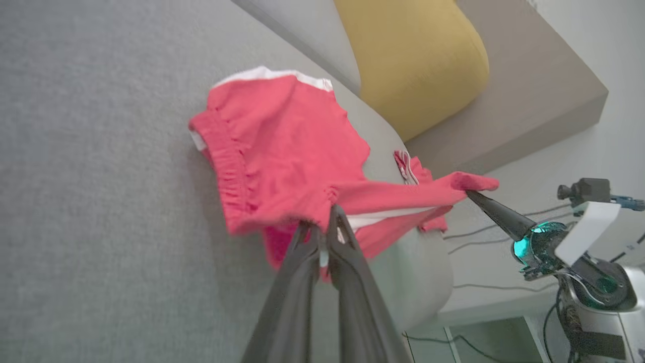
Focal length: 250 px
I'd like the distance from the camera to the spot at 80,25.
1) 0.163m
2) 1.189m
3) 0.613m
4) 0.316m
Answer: 1
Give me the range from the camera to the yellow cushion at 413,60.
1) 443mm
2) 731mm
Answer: 2
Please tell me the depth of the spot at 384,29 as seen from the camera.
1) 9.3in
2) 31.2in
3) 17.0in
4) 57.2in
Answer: 2
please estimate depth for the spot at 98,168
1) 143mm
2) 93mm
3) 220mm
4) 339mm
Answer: 1
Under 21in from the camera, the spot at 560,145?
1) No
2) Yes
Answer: 1
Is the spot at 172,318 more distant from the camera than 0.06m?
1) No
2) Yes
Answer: 2
